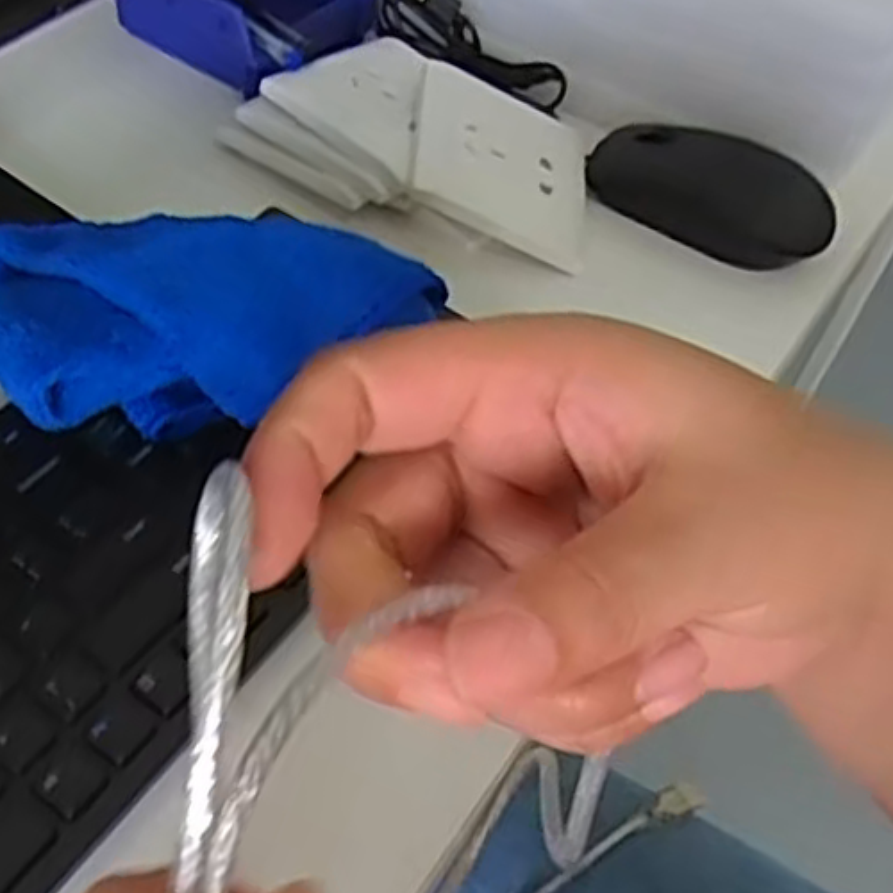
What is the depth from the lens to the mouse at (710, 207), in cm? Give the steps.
Opposite edges: (596, 143), (831, 243)
Actual size across the line of sight ~ 11.5 cm
Size in the image = sqrt((831 - 596)**2 + (243 - 143)**2) = 255 px
Focal length ~ 1120 px
Distance = focal length * actual size / size in the image = 1120 * 11.5 / 255 = 50.5 cm
